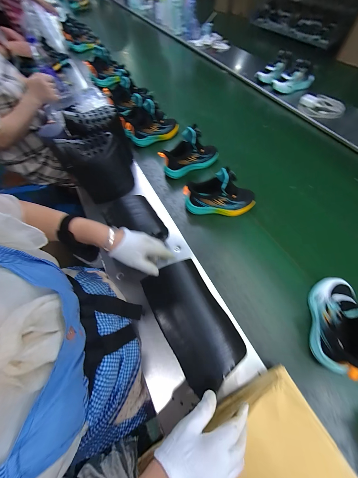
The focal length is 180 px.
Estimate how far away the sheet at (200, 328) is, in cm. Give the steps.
Edges: (160, 268), (220, 386)
True size ≈ 27.2 cm
Apparent size = sqrt((220 - 160)^2 + (386 - 268)^2) = 132 px
Depth = focal length * true size / apparent size = 180 * 27.2 / 132 = 37.1 cm
